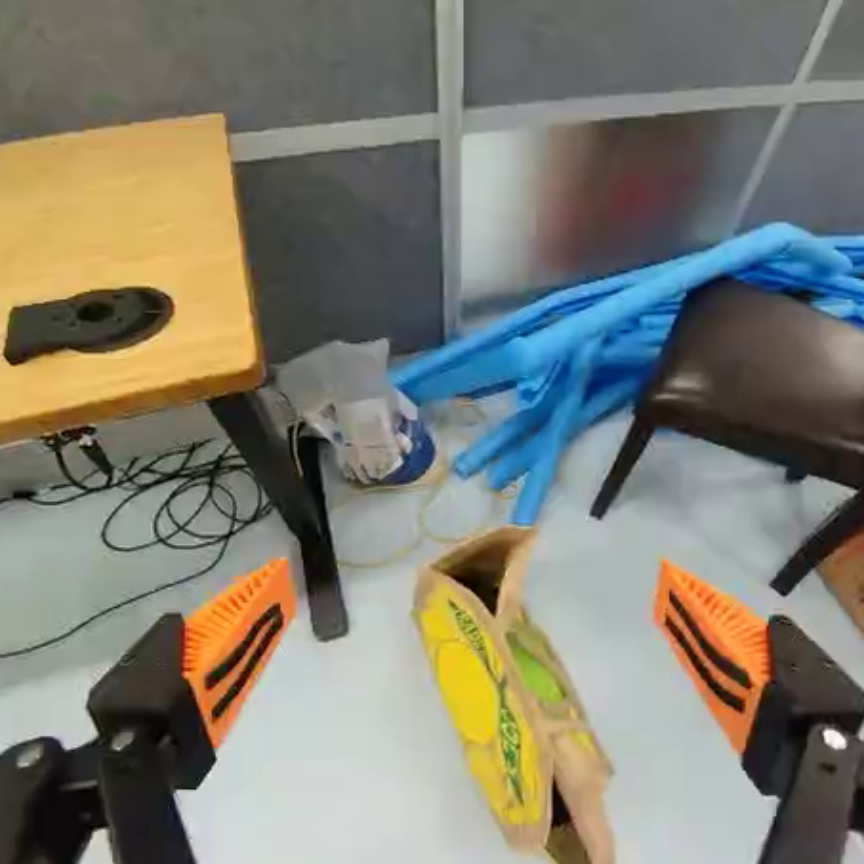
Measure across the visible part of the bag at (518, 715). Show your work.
Actual span ≈ 22.4 cm
Opposite edges: (457, 736), (578, 696)
Span in pixels = √((578 - 457)² + (736 - 696)²) = 127 px
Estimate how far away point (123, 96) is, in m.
0.65
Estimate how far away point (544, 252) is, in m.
1.15
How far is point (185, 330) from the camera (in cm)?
39.5
